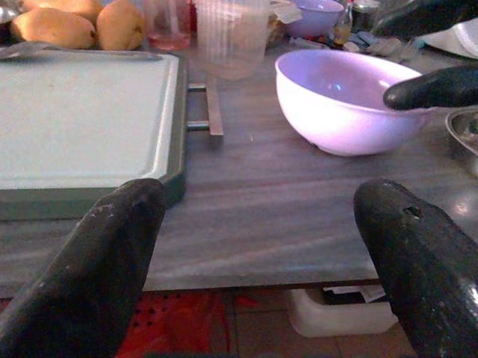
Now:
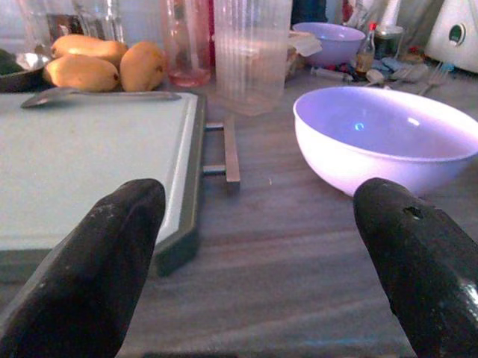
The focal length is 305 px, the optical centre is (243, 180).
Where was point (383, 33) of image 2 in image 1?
[361, 6]
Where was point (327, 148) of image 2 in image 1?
[306, 102]
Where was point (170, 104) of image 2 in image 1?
[152, 64]
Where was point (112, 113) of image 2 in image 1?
[92, 70]
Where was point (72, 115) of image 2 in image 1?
[49, 71]
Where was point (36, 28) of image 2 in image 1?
out of view
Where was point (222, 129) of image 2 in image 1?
[205, 90]
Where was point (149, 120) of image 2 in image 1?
[131, 78]
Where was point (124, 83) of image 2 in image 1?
[102, 42]
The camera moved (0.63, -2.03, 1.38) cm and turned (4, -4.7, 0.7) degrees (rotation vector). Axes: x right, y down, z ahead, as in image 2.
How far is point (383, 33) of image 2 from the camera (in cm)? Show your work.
In image 1: (361, 6)
Lens distortion: small
With the camera's turn undone = (361, 6) rotated by (-4, 4.7, -0.7) degrees = (384, 26)
Disparity in y = 26 - 33 = -7 px, too small to triangulate
Depth by eye ≈ 57.9 cm
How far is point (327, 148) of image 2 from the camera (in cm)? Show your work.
In image 1: (306, 102)
Lens distortion: small
With the camera's turn undone = (306, 102) rotated by (-4, 4.7, -0.7) degrees = (331, 122)
Disparity in y = 122 - 148 = -26 px
Pixels from centre = 122 - 180 = -58 px
Depth = (focal length * move down - pixels from centre * move ahead) / disparity = (305 * (-2.03) - (-58) * 1.38) / (-26) = (-619.15 - (-80.04)) / (-26) = -539.11 / (-26) = 20.7 cm
